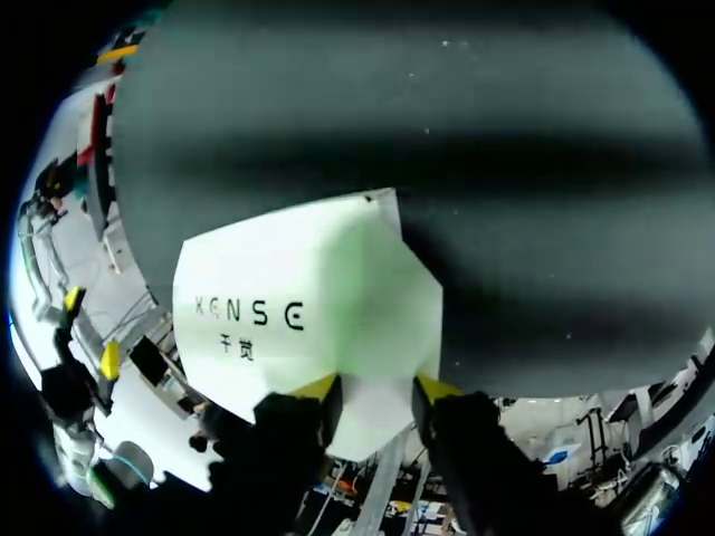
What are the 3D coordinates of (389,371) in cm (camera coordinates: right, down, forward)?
(0.8, 4.4, 11.5)

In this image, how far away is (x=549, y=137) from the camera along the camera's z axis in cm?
8.4

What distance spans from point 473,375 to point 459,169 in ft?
0.588

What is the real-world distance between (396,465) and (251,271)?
1006mm

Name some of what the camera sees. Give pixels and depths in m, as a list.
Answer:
- lid (302,302): 0.117 m

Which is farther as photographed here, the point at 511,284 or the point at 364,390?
the point at 511,284

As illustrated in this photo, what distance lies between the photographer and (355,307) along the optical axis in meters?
0.115

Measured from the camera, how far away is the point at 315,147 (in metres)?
0.133

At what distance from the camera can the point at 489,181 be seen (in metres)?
0.112

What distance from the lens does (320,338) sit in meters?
0.119

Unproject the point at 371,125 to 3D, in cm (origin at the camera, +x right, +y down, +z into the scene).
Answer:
(-0.1, -9.5, 11.6)

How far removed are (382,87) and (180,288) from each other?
234 mm

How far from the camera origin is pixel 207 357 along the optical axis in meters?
0.151

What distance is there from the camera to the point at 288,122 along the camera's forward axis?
0.415 feet

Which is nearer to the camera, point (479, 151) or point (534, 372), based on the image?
point (479, 151)

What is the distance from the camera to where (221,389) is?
0.141 m

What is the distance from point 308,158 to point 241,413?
0.190 meters

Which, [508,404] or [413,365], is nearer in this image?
[413,365]
